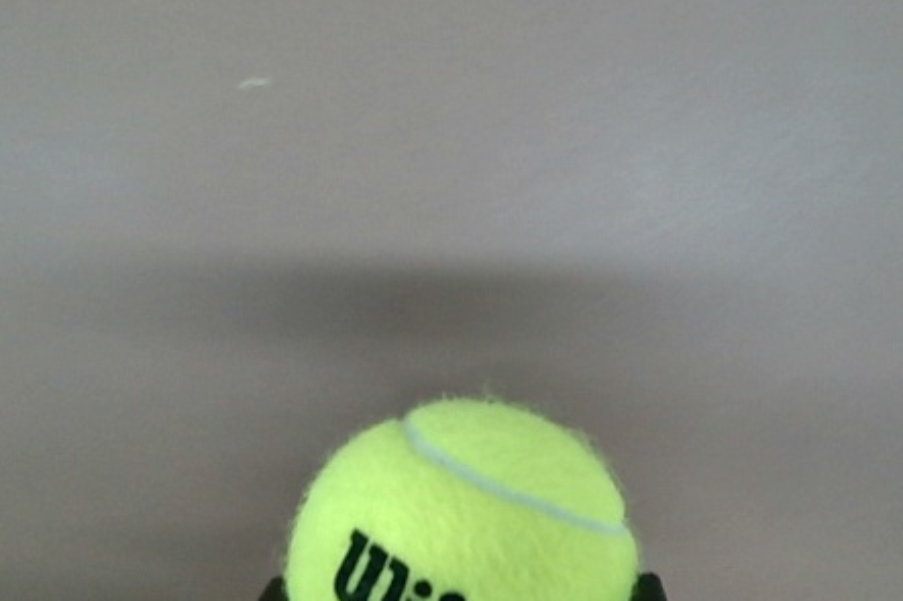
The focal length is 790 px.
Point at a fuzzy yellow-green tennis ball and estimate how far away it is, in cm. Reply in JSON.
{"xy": [463, 561], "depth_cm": 12.0}
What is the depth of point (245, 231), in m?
0.312
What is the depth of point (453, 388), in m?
0.313
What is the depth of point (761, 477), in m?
0.308
